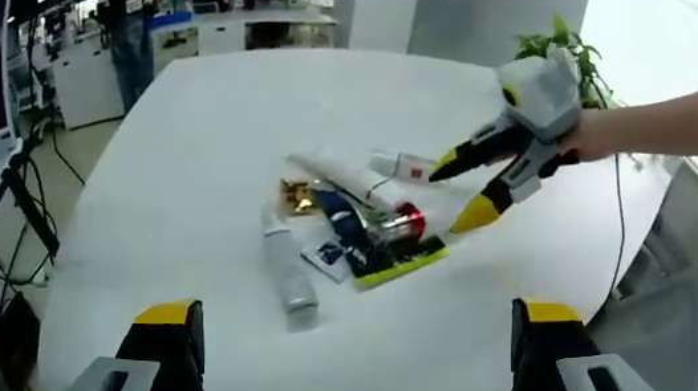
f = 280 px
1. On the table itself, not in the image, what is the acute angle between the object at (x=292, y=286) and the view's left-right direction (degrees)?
68°.
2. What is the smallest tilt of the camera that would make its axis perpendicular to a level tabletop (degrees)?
50°.
